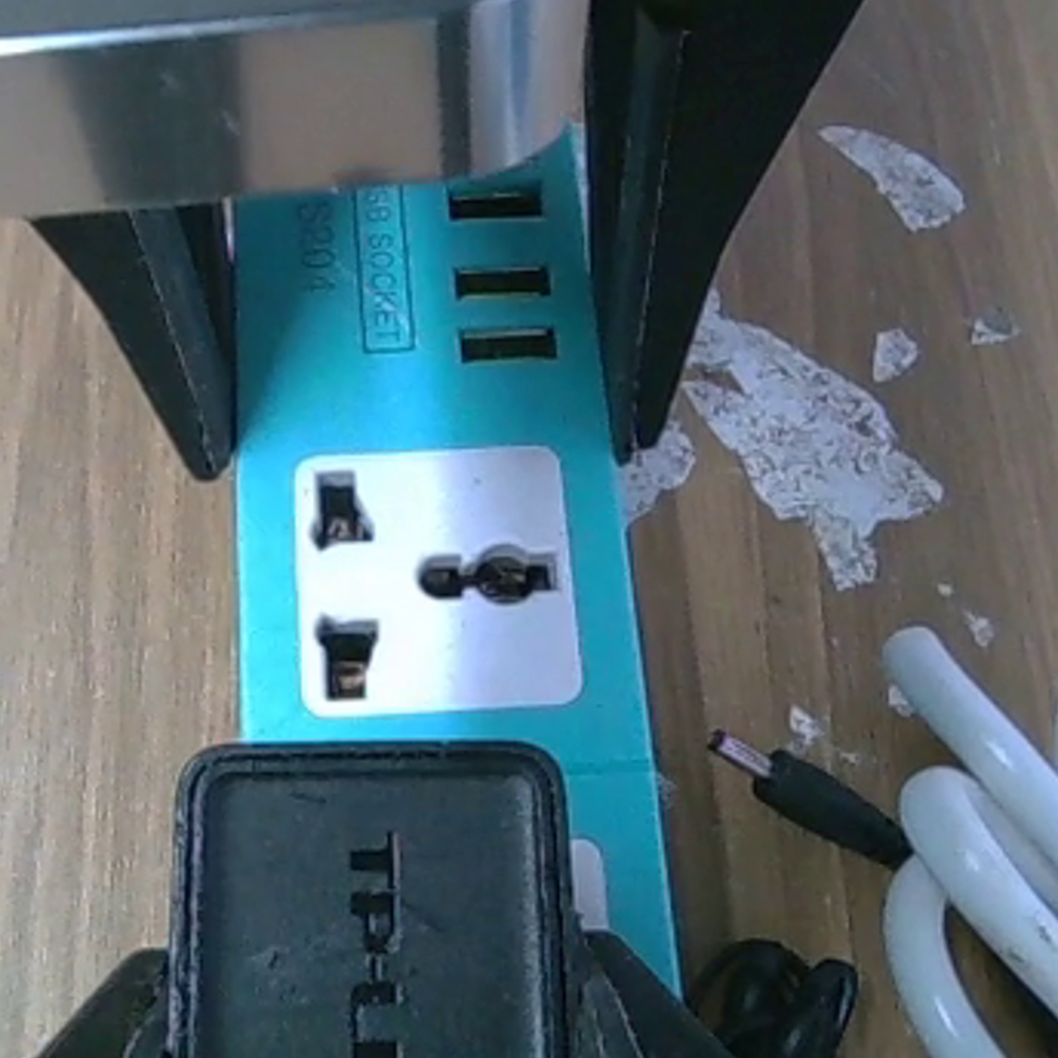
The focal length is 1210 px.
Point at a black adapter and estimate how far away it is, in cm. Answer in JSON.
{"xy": [373, 921], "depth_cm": 7.7}
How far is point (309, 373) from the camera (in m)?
0.157
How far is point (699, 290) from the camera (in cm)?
13.1
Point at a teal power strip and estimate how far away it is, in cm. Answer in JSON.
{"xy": [419, 358], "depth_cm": 15.8}
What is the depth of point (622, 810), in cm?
14.1
